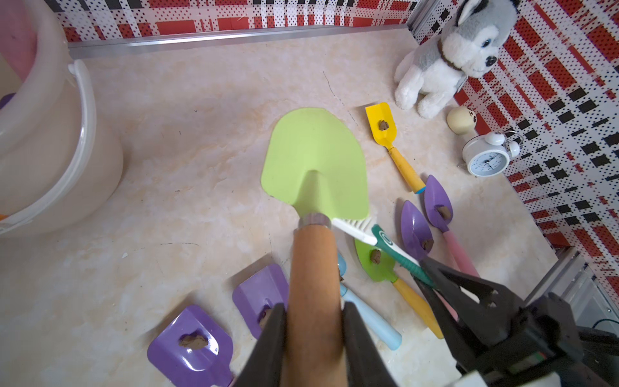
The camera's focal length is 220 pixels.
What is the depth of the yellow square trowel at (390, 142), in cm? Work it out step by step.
Real size ≈ 19.5 cm
Endpoints: (373, 105), (413, 191)
Size in the image = √((413 − 373)² + (191 − 105)²) = 95 px
Distance from the camera = focal length × real size / size in the image = 220 × 19.5 / 95 = 45.2 cm
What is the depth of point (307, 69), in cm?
48.5
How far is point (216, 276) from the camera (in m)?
0.308
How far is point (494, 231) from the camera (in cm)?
48.8
